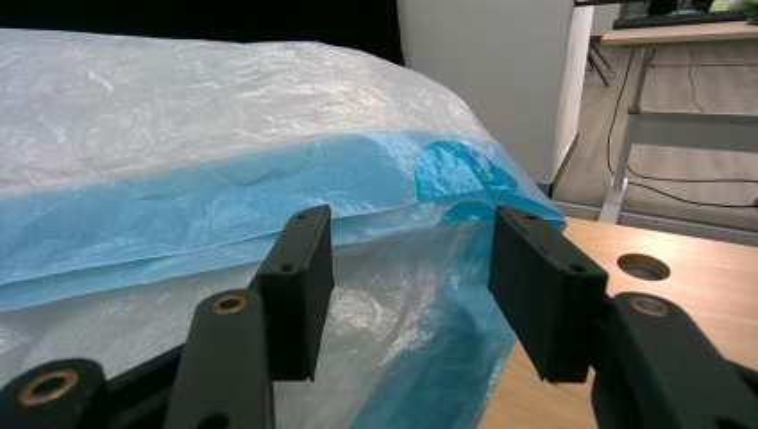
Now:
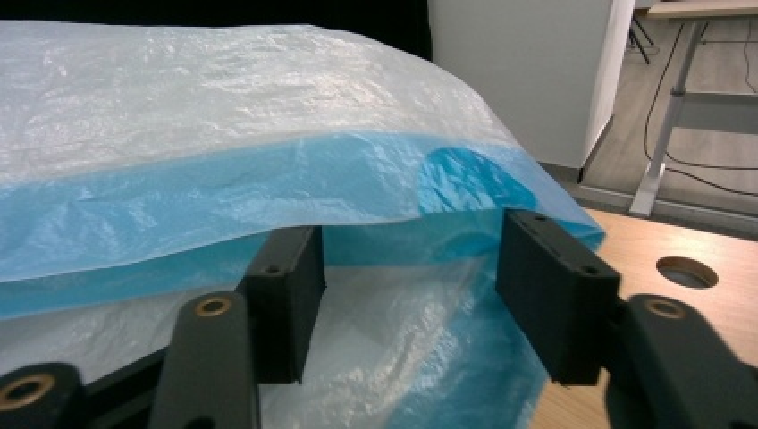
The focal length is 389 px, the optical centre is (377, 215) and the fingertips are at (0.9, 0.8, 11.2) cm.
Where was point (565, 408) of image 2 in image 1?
[539, 389]
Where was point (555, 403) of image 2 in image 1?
[528, 385]
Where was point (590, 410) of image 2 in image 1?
[567, 393]
